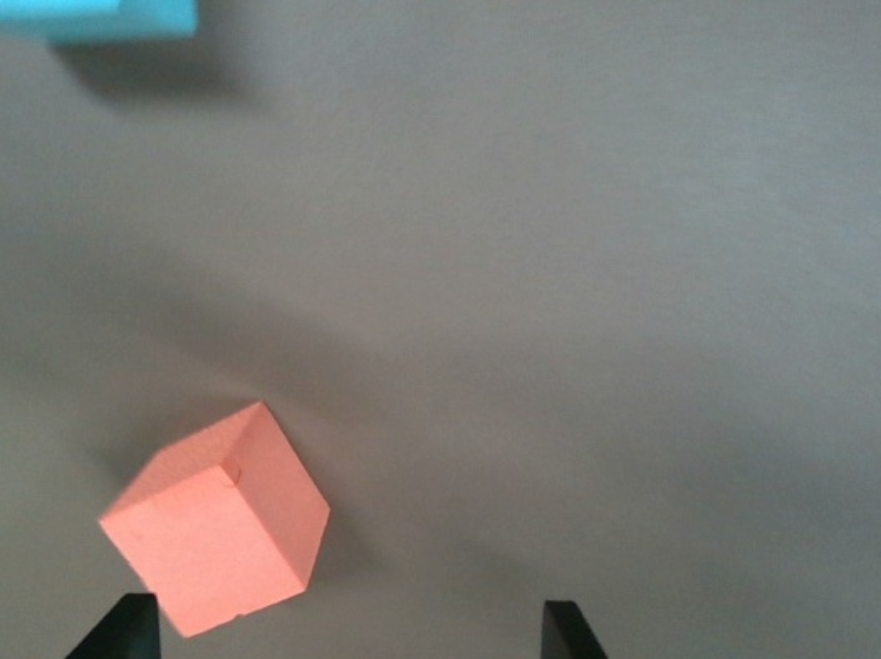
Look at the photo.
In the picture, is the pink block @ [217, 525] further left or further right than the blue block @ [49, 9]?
right

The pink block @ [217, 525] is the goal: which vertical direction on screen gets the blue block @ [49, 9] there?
down

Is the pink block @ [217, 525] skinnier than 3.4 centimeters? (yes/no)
no

